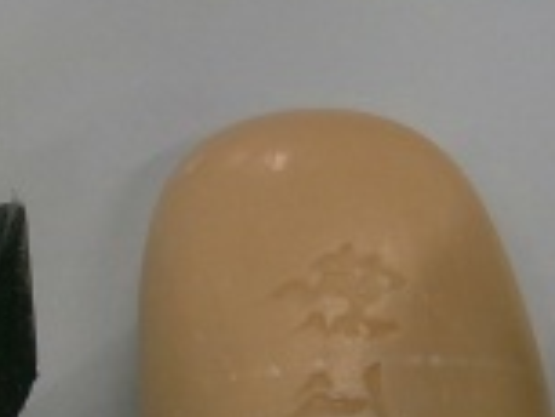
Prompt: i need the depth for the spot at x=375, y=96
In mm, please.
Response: 156 mm

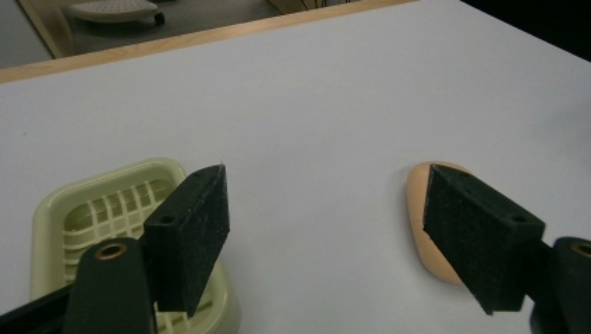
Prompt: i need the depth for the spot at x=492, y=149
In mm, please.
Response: 264 mm

